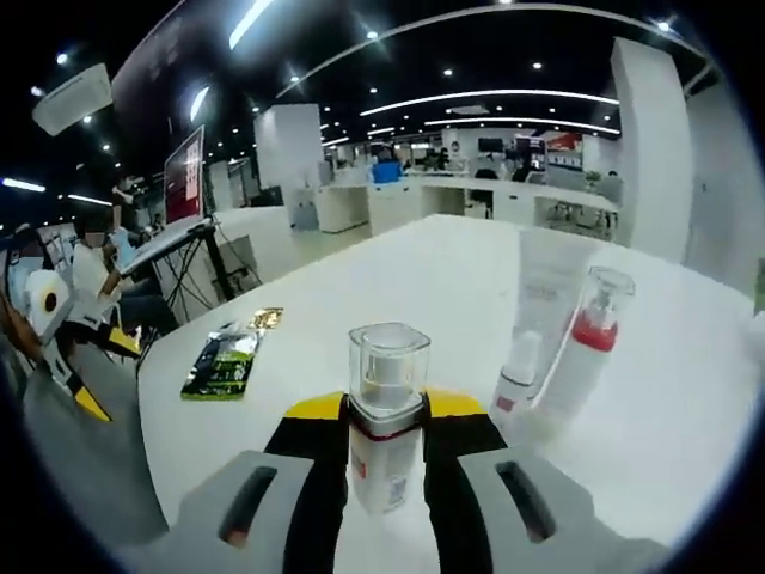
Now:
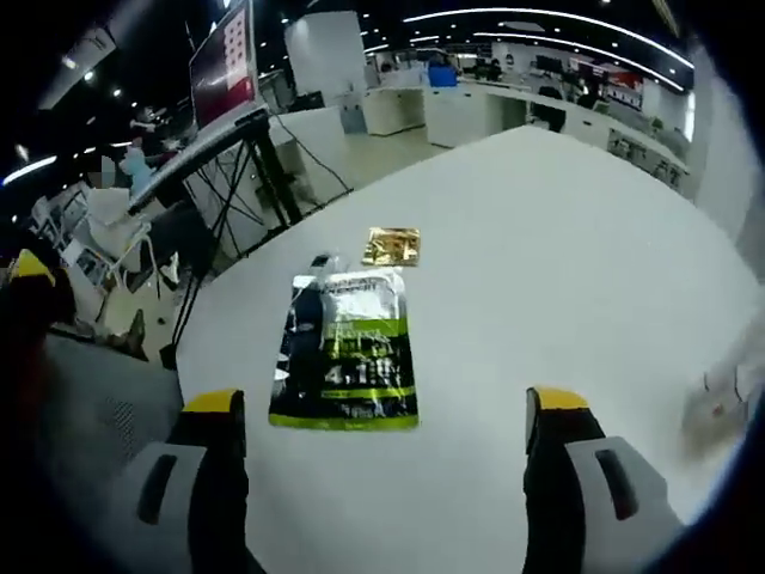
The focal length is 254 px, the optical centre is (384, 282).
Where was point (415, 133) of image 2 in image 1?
[362, 229]
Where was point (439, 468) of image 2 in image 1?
[247, 421]
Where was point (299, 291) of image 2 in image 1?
[210, 339]
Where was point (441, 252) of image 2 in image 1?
[291, 320]
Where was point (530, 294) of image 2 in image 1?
[334, 340]
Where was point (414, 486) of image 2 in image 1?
[233, 428]
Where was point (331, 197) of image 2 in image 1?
hidden
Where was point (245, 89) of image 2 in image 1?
[195, 205]
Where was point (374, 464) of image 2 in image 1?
[219, 416]
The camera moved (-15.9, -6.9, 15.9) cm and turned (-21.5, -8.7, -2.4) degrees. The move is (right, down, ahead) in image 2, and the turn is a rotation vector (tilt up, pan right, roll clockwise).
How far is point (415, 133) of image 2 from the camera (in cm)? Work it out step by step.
Match in image 1: (362, 229)
Lens distortion: too large to triangulate
Depth by eye: about 315.6 cm
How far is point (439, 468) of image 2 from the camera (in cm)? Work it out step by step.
Match in image 1: (247, 421)
Lens distortion: too large to triangulate
Depth by eye: about 13.3 cm
